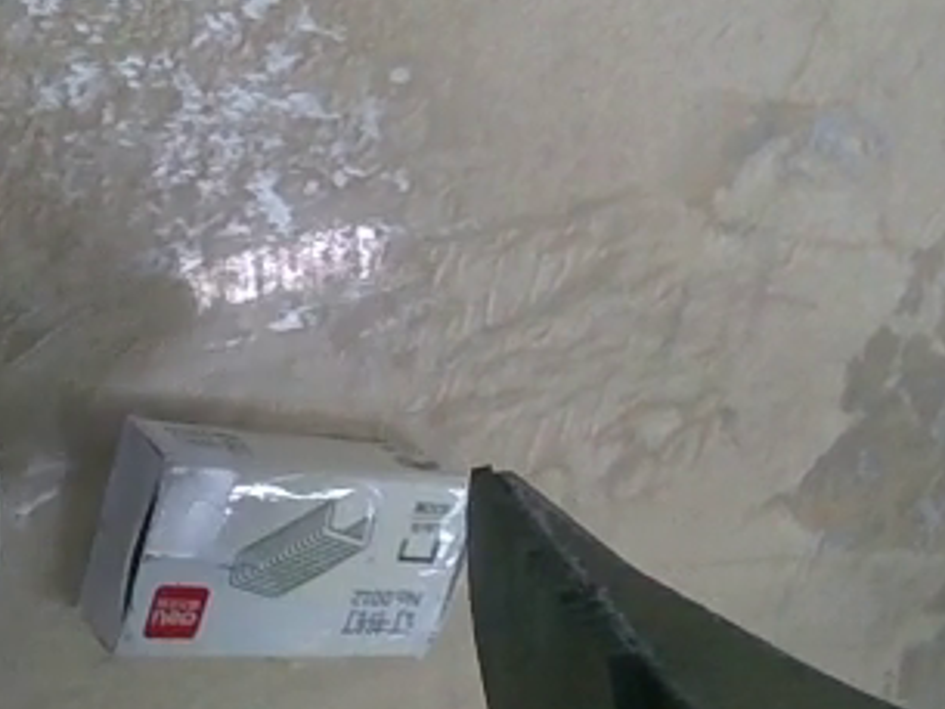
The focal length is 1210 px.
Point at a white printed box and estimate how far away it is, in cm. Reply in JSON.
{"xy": [246, 543], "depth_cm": 17.1}
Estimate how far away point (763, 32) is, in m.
0.215
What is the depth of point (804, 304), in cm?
24.1
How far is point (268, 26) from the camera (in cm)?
17.0
